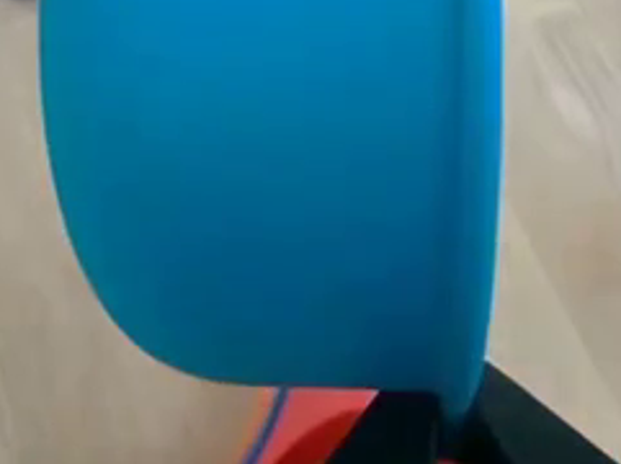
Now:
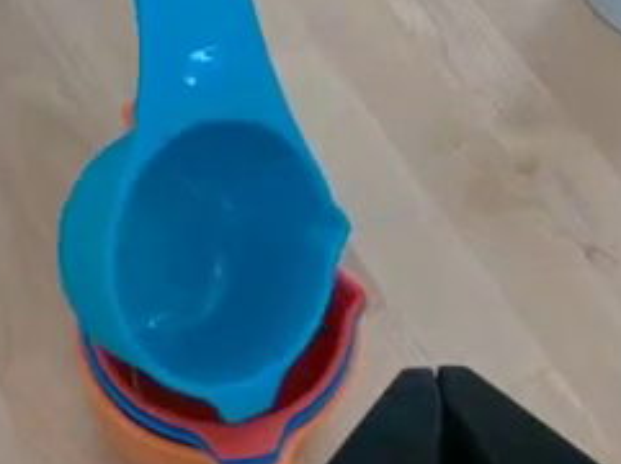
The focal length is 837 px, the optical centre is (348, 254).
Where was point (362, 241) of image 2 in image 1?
hidden
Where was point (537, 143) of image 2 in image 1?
out of view
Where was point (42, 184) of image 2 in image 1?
hidden
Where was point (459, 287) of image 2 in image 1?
out of view
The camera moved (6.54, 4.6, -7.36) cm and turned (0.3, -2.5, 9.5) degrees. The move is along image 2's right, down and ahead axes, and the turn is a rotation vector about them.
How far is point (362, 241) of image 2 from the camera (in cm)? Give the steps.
In image 1: hidden, so can't triangulate
Depth by eye ≈ 33.6 cm
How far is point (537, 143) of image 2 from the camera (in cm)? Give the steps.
In image 1: out of view, so can't triangulate
Depth by eye ≈ 38.7 cm
